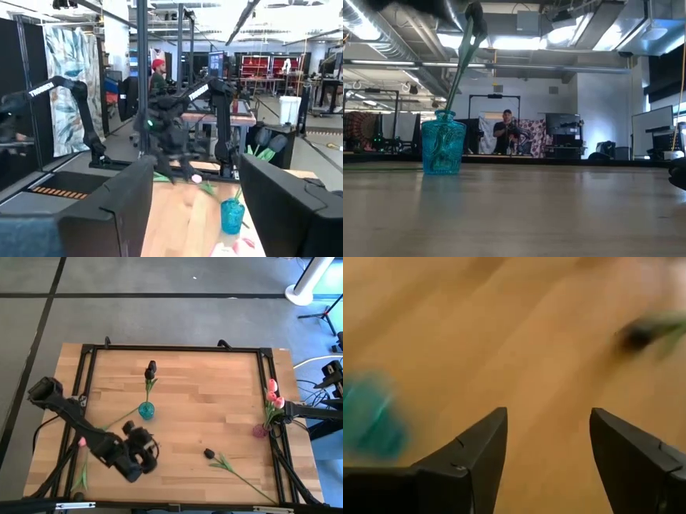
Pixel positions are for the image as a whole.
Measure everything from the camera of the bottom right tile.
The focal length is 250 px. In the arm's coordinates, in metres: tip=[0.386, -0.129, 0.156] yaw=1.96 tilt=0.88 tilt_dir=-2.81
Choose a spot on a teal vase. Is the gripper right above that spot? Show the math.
Teal vase: at (348, 416)
Spot straight below the gripper: (517, 479)
Error right in the image ≈ -0.138 m
Error up in the image ≈ 0.033 m
Image right, in the arm's axes = (cos(yaw), sin(yaw)) = (cos(1.96), sin(1.96)) = (-0.379, 0.925)
Image up, in the arm's axes = (-sin(yaw), cos(yaw)) = (-0.925, -0.379)
Move = error right × image right + error up × image up = -0.138 × (-0.379, 0.925) + 0.033 × (-0.925, -0.379) = (0.022, -0.140) m
Target = tip + move = (0.386, -0.129) + (0.022, -0.140) = (0.408, -0.269) m
Length of the move = √(0.022² + (-0.140)²) = 0.142 m
Lined up (within 0.02 m)? 0.142 ≥ 0.02, so no
